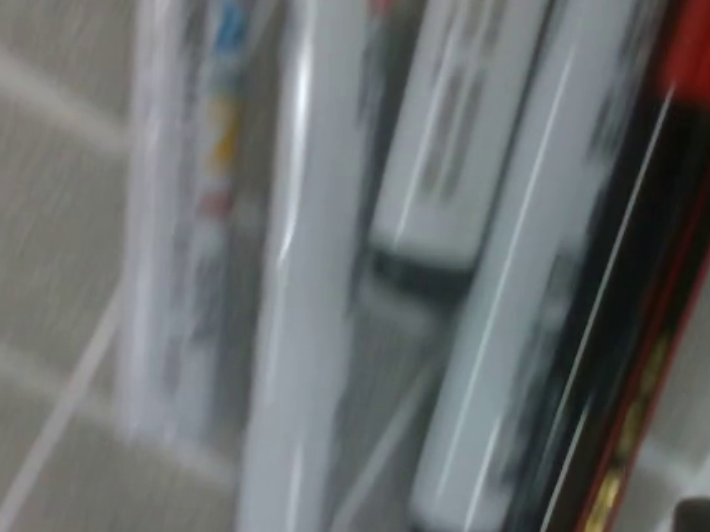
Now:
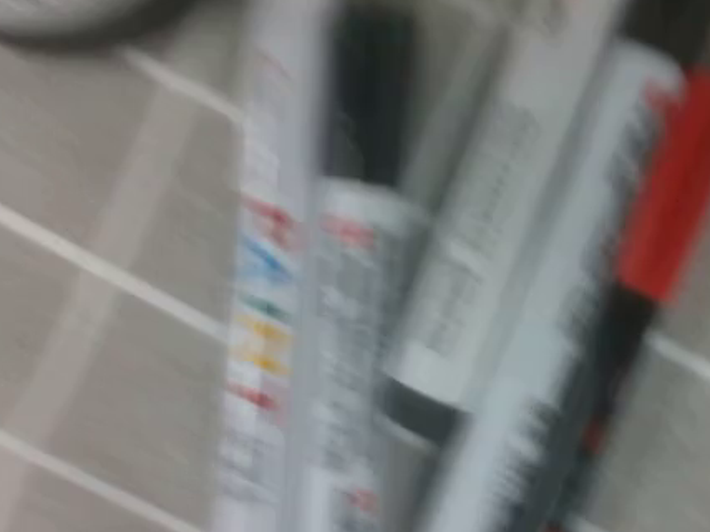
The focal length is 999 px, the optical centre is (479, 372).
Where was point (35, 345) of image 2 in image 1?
out of view
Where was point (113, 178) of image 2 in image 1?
out of view
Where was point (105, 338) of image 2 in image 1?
out of view
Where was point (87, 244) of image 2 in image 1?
out of view
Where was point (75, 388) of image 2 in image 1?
out of view
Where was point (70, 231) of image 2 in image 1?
out of view
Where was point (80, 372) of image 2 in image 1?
out of view
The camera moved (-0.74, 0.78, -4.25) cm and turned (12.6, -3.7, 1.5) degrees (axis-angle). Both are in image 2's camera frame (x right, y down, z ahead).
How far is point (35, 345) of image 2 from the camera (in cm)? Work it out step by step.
Same point in image 1: out of view, so can't triangulate
Depth ≈ 19.7 cm
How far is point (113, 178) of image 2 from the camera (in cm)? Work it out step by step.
Same point in image 1: out of view, so can't triangulate
Depth ≈ 19.4 cm
